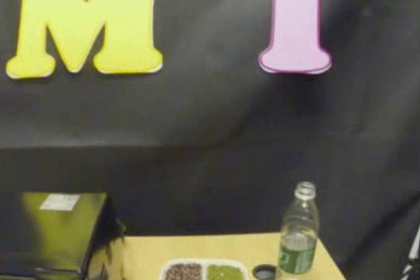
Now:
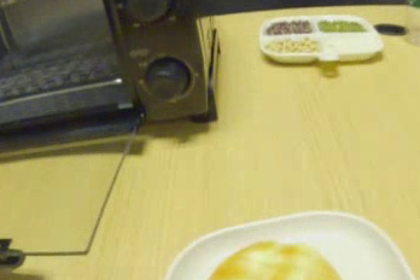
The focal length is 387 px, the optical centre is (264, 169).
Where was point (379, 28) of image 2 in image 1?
[256, 272]
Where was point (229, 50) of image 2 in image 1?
out of view
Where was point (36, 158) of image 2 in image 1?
out of view
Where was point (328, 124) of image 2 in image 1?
out of view
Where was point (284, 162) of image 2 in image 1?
out of view
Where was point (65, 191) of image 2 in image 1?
out of view
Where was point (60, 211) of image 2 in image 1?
out of view
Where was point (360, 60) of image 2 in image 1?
out of view
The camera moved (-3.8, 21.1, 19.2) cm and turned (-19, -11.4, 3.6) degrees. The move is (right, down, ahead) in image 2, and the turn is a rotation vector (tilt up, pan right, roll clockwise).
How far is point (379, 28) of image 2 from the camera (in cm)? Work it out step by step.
In image 1: (256, 272)
Lens distortion: too large to triangulate
Depth ≈ 52.2 cm
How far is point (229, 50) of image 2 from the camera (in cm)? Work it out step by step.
In image 1: out of view, so can't triangulate
Depth ≈ 49.3 cm
